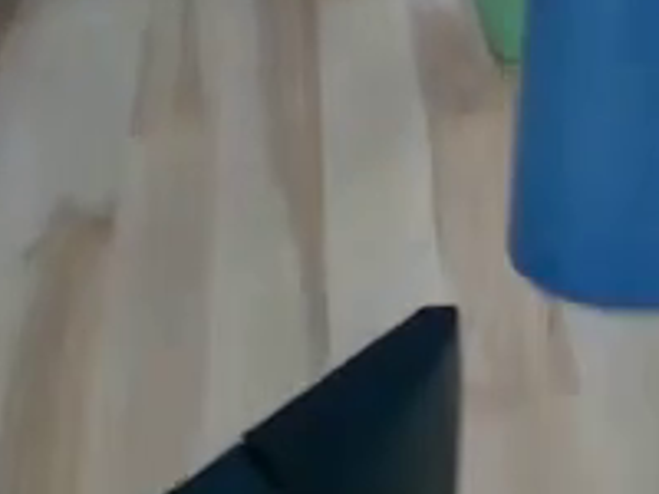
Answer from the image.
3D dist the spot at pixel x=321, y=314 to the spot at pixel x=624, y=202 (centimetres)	23.7
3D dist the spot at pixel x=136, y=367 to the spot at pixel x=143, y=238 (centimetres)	6.3
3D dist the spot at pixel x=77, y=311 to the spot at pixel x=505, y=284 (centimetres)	17.2
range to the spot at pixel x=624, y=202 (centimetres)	18.5
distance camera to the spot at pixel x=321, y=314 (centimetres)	41.4
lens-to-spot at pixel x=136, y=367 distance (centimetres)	42.7
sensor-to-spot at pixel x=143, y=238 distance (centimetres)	46.7
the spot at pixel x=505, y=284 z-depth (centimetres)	39.5
